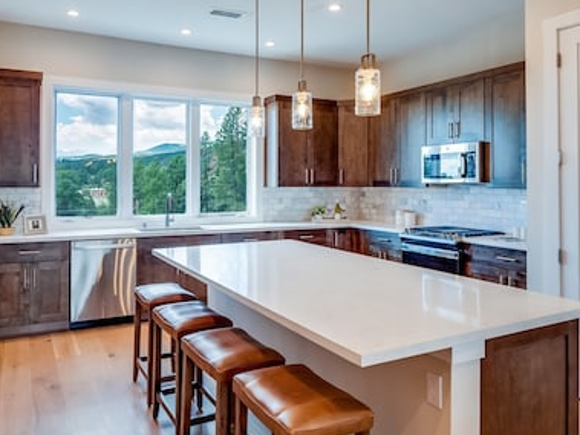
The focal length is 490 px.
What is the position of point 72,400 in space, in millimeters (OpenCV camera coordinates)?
(-1360, 1134, 3127)

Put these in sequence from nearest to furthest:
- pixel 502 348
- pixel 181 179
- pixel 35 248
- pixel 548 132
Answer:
pixel 502 348 → pixel 548 132 → pixel 35 248 → pixel 181 179

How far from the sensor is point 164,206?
546 cm

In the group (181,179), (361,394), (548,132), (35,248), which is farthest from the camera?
(181,179)

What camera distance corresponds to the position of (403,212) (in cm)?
562

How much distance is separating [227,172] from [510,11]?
337cm

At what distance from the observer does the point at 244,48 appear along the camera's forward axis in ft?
17.8

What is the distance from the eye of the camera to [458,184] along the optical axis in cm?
491

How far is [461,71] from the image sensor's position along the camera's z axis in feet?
16.7

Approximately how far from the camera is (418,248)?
4794 millimetres

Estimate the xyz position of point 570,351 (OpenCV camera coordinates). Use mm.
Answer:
(1074, 508, 1977)

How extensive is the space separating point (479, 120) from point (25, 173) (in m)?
4.20

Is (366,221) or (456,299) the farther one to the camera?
(366,221)

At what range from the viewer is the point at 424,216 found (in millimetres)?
5597

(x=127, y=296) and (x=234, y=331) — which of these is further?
(x=127, y=296)

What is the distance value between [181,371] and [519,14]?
4.16 meters

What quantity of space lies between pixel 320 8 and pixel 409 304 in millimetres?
3130

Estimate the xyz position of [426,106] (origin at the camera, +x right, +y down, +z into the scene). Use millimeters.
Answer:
(1414, -1164, 5126)

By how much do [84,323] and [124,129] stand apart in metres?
2.01

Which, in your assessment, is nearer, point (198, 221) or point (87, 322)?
point (87, 322)

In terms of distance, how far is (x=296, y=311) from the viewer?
1815mm

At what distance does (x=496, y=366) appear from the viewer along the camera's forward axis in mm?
1762

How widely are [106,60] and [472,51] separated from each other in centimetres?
374
